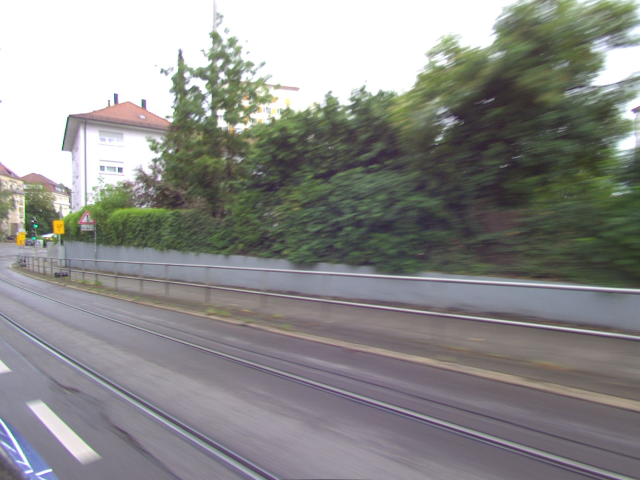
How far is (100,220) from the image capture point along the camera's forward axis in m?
20.8

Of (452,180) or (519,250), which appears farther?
(452,180)

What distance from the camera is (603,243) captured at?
5982mm

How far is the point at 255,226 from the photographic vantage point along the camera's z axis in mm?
11834

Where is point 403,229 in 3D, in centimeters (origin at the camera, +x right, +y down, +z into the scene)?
(175, -22, 830)

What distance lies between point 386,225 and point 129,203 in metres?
15.9

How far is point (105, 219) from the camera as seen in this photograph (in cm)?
2034

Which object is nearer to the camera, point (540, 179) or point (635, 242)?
point (635, 242)

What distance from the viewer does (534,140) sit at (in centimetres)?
660

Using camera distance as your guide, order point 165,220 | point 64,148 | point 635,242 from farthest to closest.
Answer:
point 64,148 → point 165,220 → point 635,242

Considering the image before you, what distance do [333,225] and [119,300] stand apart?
620 centimetres

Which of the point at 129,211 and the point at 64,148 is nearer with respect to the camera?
the point at 129,211

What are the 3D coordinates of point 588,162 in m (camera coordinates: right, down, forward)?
(5.81, -1.63, 8.50)

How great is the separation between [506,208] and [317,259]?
4535 millimetres

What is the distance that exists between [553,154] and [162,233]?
13.8 meters

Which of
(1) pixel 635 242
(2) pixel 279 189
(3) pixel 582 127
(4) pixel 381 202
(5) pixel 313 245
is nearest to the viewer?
(1) pixel 635 242

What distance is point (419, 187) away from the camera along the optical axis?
843 centimetres

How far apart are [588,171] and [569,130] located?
2279mm

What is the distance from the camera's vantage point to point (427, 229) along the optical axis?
807cm

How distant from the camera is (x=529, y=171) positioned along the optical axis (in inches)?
280

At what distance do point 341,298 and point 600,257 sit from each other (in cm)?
515

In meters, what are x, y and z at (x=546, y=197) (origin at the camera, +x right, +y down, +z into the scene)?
(4.08, -0.74, 7.09)

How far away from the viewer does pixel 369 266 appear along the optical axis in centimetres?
889
